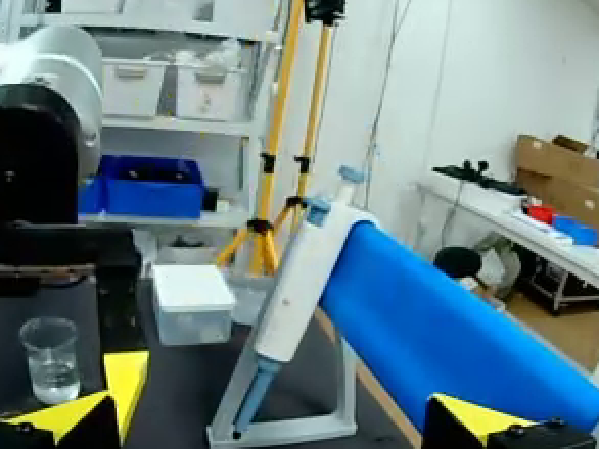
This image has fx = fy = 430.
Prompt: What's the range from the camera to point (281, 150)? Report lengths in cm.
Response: approximately 243.9 centimetres

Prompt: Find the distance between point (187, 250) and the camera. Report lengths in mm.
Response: approximately 2117 millimetres

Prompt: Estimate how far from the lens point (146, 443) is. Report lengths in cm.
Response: approximately 38.1 centimetres

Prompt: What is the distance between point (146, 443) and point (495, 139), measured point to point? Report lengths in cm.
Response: approximately 323.6 centimetres

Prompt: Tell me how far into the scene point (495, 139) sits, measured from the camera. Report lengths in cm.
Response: approximately 301.8 centimetres

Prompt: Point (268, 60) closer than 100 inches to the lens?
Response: yes

